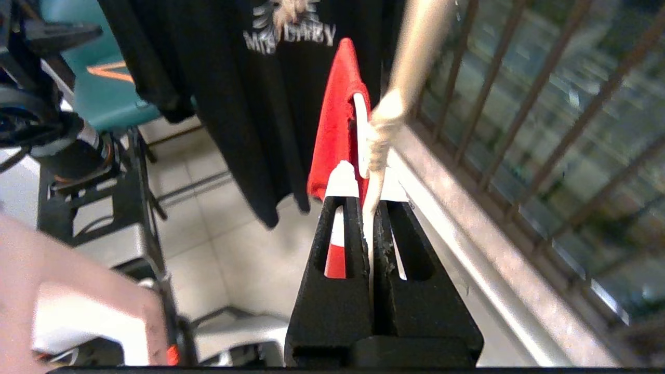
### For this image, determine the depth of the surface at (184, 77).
Roughly 587 mm.

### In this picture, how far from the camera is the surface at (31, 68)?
Roughly 397 mm.

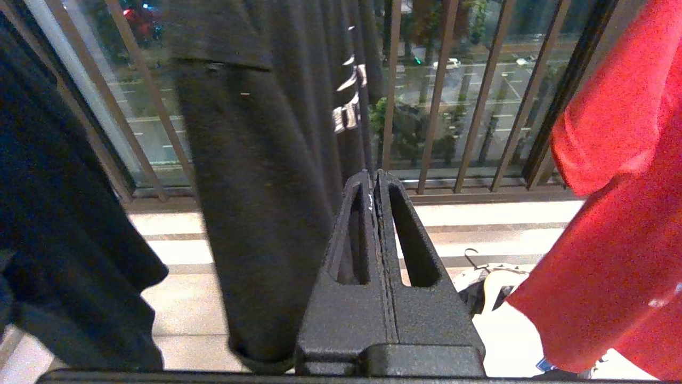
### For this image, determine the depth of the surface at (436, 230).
Roughly 1213 mm.

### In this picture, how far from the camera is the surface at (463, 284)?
Roughly 986 mm.

